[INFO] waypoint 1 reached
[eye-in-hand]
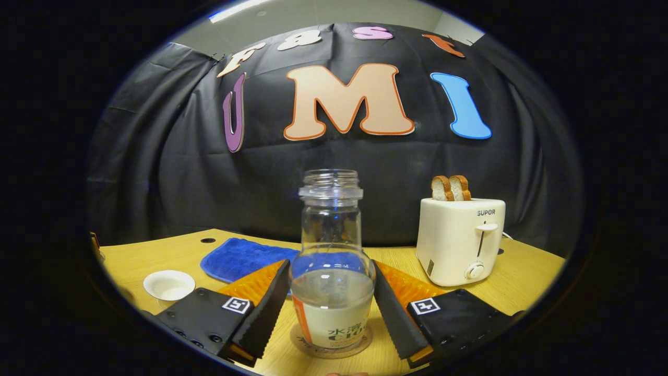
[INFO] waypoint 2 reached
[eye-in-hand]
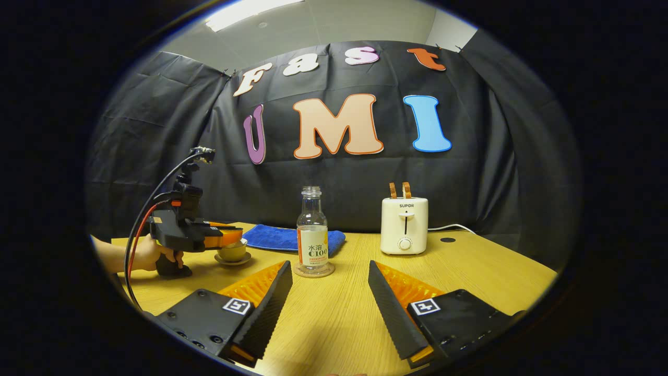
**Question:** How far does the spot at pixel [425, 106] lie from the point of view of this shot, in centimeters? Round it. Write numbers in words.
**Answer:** forty-five centimetres

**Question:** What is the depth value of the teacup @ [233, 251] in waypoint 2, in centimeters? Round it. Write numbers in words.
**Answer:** twenty-nine centimetres

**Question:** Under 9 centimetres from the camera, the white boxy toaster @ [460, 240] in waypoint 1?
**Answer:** nope

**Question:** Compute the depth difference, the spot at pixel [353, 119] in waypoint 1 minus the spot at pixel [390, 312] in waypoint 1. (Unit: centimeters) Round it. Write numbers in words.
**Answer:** thirty centimetres

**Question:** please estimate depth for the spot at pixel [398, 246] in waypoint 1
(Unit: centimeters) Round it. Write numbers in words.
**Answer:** forty-three centimetres

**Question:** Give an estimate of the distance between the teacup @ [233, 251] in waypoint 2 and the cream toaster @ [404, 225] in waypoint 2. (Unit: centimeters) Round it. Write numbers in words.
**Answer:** forty-three centimetres

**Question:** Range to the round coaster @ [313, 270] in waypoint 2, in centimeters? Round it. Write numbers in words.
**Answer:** thirty centimetres

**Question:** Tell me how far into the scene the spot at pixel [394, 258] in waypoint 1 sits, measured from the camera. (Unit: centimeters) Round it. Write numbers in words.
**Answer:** thirty-five centimetres

